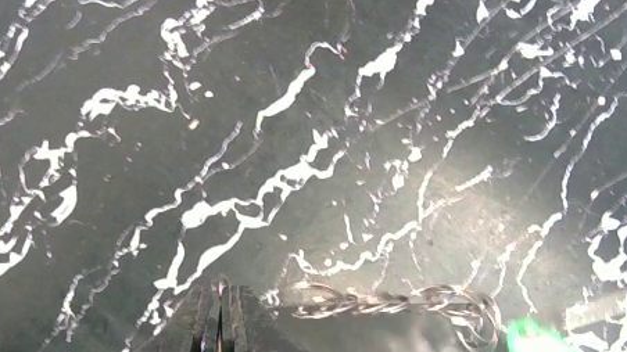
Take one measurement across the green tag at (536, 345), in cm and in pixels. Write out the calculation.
True span ≈ 3.6 cm
Edge pixels: (508, 345), (570, 345)
Span in the image = 570 − 508 = 62 px
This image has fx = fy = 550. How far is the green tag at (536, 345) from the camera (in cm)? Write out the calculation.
Distance = focal length × true span ÷ span in the image = 550 × 3.6 ÷ 62 = 31.9 cm
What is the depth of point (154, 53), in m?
0.384
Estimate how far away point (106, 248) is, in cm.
35.4
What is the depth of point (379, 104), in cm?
36.3
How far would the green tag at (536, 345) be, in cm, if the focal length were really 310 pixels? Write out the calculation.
Distance = focal length × true span ÷ span in the image = 310 × 3.6 ÷ 62 = 18.0 cm
